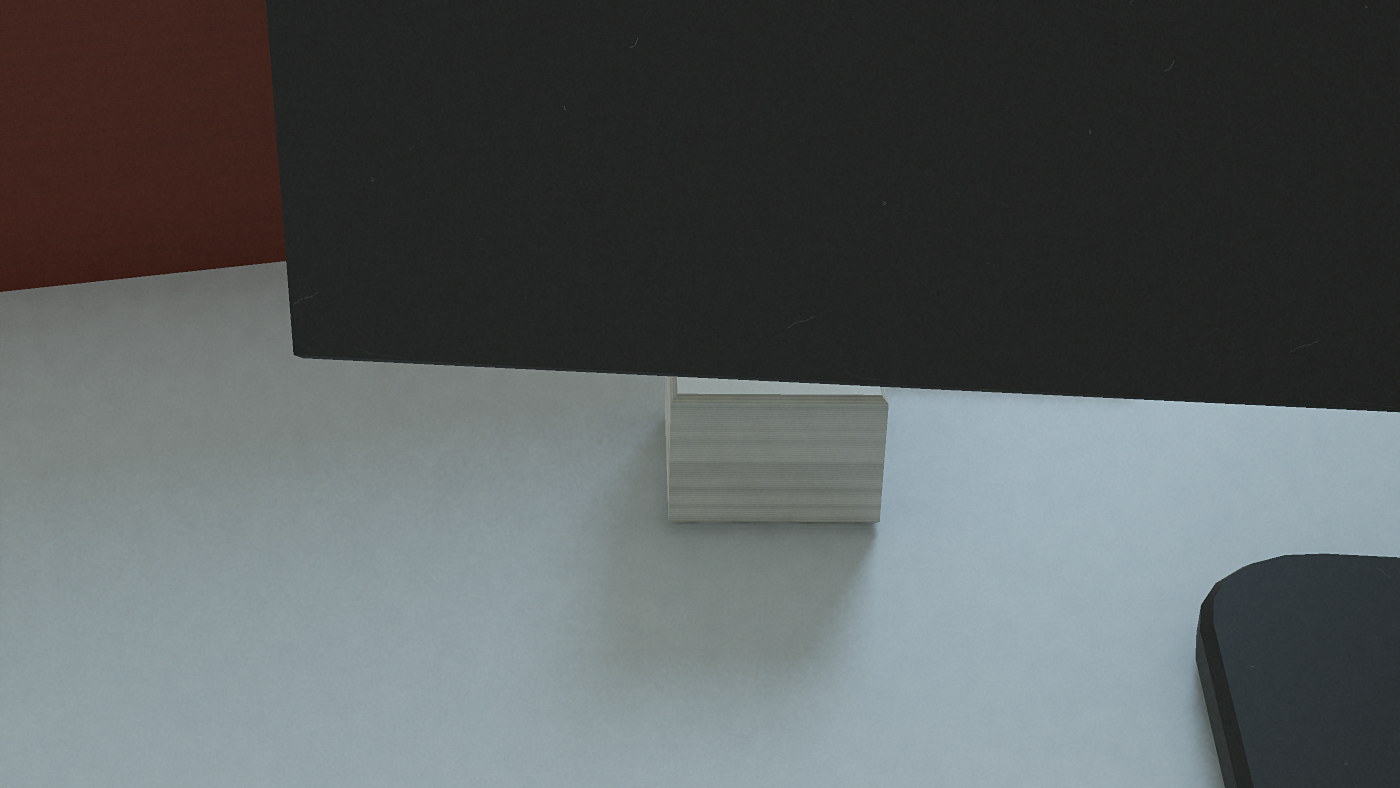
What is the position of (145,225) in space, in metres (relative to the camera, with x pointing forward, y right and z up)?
(0.504, -0.127, 0.039)

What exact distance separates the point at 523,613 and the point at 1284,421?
0.172 metres

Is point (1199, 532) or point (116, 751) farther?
point (1199, 532)

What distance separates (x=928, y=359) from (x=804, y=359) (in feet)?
0.053

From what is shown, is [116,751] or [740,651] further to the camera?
[740,651]

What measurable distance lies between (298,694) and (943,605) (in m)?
0.117

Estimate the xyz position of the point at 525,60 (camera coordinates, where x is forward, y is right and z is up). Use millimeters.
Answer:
(271, -22, 41)

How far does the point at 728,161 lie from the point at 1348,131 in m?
0.076

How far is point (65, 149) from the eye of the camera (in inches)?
19.26

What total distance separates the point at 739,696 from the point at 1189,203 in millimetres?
139

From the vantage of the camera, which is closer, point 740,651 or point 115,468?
point 740,651

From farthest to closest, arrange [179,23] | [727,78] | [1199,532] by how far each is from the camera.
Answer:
[179,23], [1199,532], [727,78]

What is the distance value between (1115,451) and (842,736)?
0.369 feet

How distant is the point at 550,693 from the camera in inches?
14.86

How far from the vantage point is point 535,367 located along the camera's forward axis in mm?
293

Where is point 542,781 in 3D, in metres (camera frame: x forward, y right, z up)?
(0.357, -0.026, -0.063)

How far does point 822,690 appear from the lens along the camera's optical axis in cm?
38.0

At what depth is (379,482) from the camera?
43.5 cm

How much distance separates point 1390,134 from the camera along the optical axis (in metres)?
0.269

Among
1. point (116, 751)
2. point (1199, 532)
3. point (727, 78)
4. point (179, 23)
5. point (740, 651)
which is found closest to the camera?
point (727, 78)

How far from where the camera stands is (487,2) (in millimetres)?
268

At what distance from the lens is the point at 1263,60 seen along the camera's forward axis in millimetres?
266

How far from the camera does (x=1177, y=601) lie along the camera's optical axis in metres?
0.406
